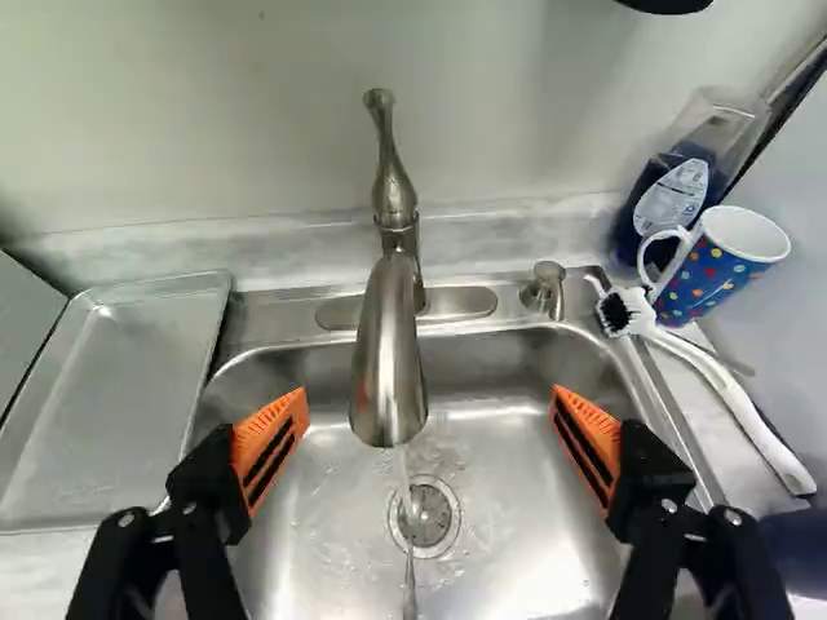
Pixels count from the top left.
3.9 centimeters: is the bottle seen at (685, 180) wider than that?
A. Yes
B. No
A
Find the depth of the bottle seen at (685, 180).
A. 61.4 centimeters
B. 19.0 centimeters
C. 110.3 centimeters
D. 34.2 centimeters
D
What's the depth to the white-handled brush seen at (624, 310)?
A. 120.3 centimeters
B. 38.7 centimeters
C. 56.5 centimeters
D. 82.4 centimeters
B
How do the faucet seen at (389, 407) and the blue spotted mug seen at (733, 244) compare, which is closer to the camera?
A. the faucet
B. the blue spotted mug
A
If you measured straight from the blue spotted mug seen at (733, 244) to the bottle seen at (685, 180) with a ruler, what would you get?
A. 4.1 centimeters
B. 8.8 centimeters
B
